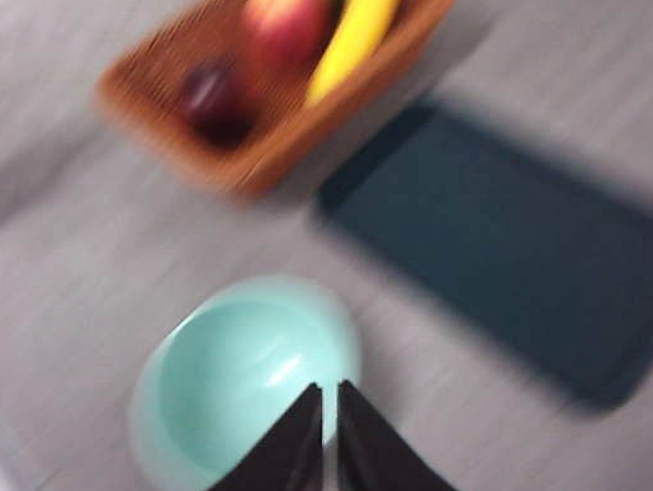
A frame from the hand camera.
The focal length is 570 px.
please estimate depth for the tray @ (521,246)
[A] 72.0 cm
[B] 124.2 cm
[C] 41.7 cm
C
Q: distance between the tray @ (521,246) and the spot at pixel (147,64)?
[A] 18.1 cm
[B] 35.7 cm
B
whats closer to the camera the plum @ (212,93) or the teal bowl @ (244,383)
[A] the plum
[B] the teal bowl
B
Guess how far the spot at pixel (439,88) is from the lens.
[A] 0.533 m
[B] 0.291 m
A
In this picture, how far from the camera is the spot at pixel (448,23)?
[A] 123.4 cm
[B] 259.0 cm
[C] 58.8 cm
C
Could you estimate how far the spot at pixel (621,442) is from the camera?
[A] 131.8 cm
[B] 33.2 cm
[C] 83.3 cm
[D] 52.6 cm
B
